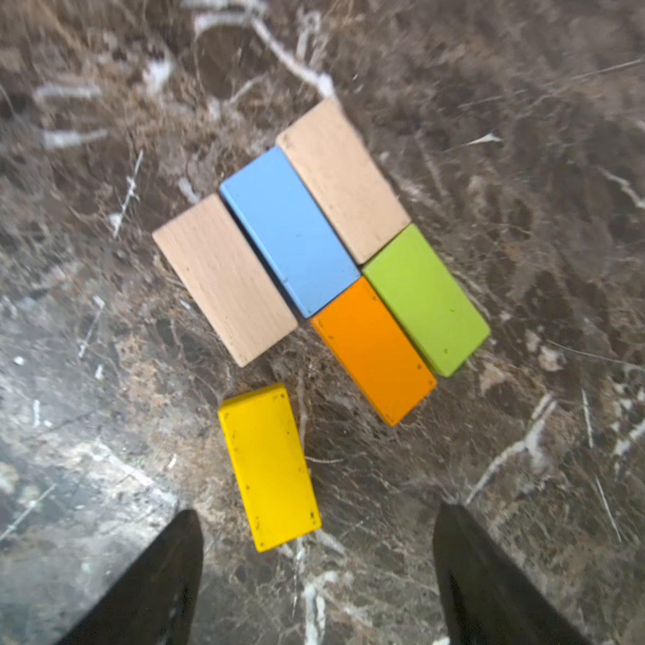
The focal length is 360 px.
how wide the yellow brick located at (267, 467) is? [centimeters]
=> Looks like 2.9 centimeters.
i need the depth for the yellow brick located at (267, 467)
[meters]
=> Approximately 0.150 meters.
